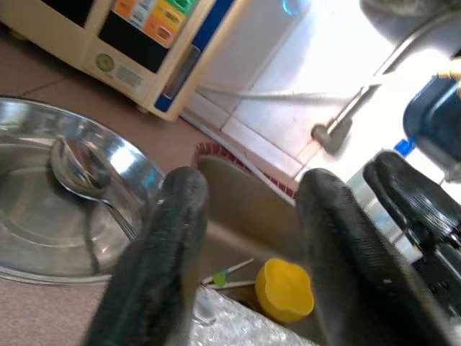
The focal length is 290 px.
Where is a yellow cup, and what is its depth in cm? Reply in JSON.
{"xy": [286, 289], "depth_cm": 50.2}
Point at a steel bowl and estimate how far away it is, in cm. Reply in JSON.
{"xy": [36, 238], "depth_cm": 17.3}
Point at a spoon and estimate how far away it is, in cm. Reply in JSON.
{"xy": [80, 169], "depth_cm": 22.0}
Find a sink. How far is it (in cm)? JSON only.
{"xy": [238, 224], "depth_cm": 55.0}
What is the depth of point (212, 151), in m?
0.468
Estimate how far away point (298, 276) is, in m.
0.544
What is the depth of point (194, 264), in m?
0.071
